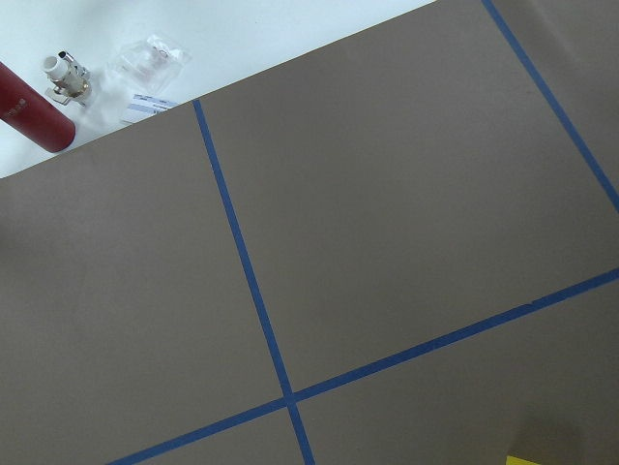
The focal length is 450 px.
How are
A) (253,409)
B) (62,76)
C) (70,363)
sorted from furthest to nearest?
(62,76) > (70,363) > (253,409)

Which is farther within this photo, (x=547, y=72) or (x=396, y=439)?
(x=547, y=72)

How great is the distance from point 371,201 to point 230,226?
172mm

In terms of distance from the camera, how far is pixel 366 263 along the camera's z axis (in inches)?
19.88

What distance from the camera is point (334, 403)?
468 millimetres

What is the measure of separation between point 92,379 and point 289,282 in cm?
25.3

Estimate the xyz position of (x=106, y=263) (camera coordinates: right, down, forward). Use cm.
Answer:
(-25.0, 3.6, 55.5)

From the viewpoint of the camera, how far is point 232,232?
541 mm

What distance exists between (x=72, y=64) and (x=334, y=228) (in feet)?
1.56

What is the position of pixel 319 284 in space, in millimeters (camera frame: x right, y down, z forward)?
(12, 56, 507)

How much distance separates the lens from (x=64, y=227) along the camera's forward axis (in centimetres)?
58.0

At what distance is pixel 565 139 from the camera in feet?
1.68

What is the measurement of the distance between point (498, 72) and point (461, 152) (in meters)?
0.12

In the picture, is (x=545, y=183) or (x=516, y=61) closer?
(x=545, y=183)

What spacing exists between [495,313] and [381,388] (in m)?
0.14

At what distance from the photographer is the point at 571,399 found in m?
0.43

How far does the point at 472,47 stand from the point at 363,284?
1.079ft

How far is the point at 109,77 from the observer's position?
27.88 inches

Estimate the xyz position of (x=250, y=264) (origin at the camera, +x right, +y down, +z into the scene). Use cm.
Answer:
(-7.0, 3.6, 52.6)

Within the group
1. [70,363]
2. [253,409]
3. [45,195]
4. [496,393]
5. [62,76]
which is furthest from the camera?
[62,76]

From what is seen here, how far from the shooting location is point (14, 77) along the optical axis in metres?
0.59

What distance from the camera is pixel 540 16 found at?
559 millimetres
